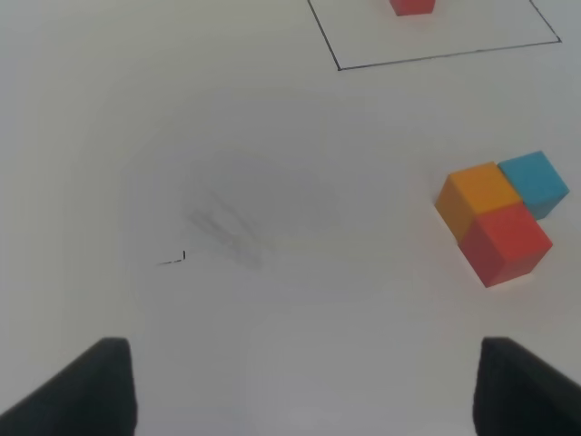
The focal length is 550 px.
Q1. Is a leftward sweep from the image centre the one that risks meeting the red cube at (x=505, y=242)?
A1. no

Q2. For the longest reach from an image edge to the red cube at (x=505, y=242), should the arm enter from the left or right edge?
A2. left

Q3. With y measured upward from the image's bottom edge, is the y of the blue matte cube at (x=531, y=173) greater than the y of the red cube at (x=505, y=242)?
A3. yes

